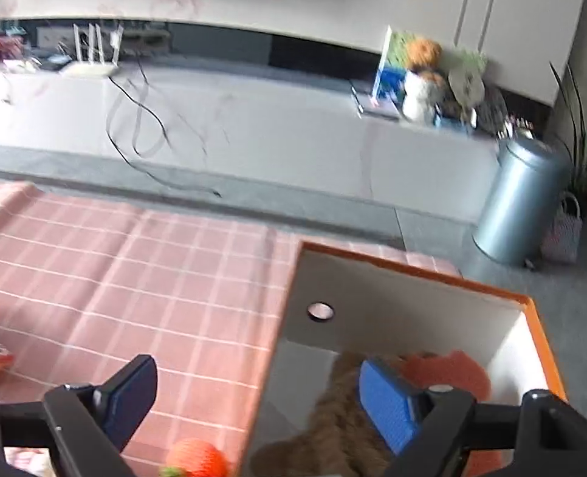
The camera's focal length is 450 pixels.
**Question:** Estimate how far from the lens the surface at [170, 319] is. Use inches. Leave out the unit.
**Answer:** 16.7

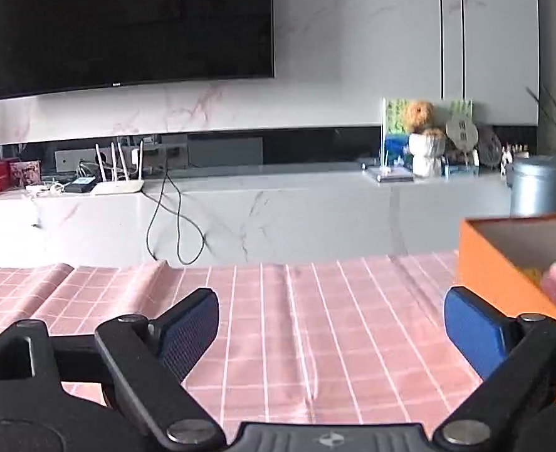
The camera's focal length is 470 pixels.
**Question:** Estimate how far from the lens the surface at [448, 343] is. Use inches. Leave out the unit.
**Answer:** 18.1

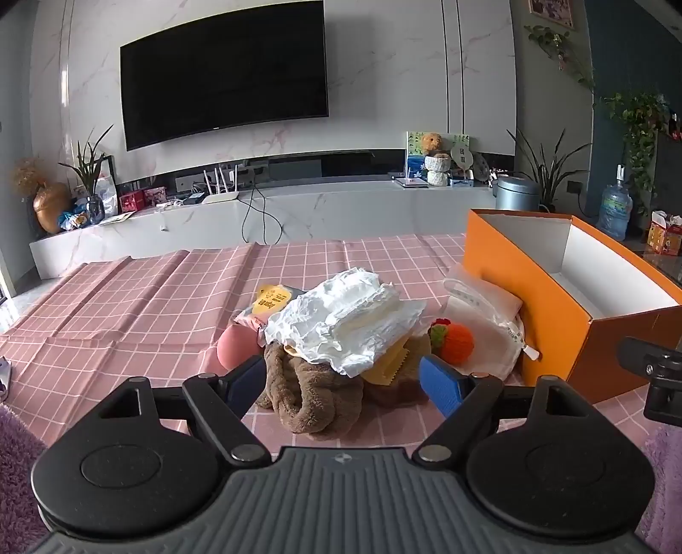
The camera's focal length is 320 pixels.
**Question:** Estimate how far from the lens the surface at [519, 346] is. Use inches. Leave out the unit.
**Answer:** 10.5

